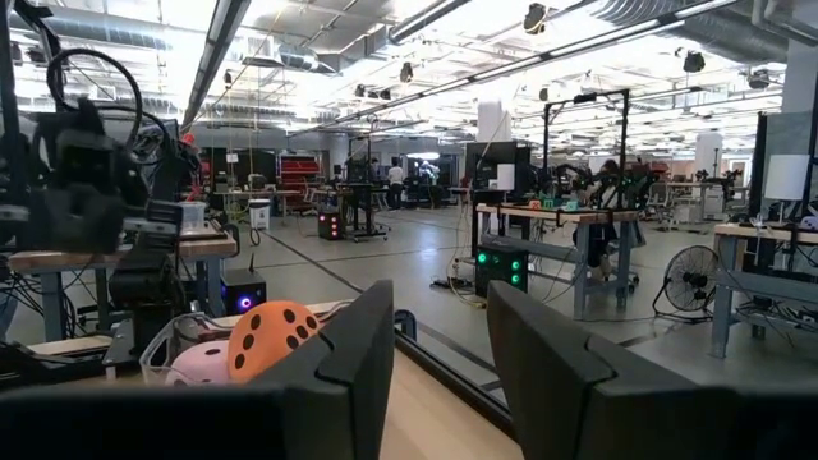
In the left-right direction, how far is the orange die at pixel (269, 334) from the fingers?
=> Approximately 16.0 cm left.
How far does the hand have to reach forward to get level with the orange die at pixel (269, 334)?
=> That'd be 27.9 cm.
Along the gripper frame's vertical axis, how far is the orange die at pixel (269, 334) from where the gripper points?
=> It's 20.7 cm down.
